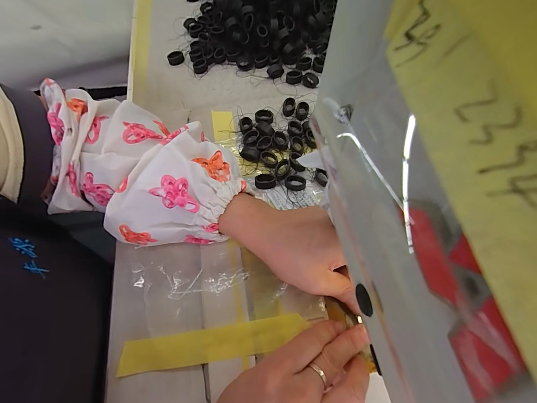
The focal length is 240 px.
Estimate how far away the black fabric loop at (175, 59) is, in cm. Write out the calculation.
Edges: (168, 61), (183, 55)
Actual span ≈ 2.3 cm
Span in pixels = √((183 - 168)² + (61 - 55)²) = 16 px
Depth = focal length · actual span / span in pixels = 240 · 2.3 / 16 = 34.5 cm
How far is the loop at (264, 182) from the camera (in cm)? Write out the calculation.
Edges: (254, 181), (276, 181)
Actual span ≈ 2.2 cm
Span in pixels = 276 - 254 = 22 px
Depth = focal length · actual span / span in pixels = 240 · 2.2 / 22 = 24.0 cm
